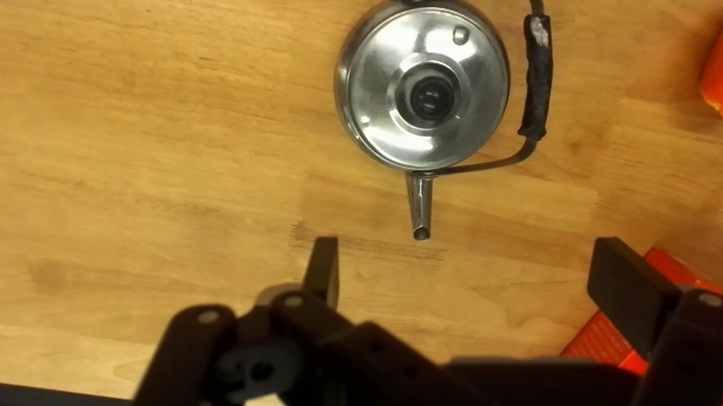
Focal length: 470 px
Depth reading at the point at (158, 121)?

Approx. 36.0 cm

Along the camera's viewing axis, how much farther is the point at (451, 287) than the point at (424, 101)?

Approx. 13.2 cm

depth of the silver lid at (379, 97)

Approx. 29.0 cm

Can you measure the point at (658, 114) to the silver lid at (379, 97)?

Approx. 22.8 cm

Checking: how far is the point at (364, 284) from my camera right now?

Approx. 41.6 cm

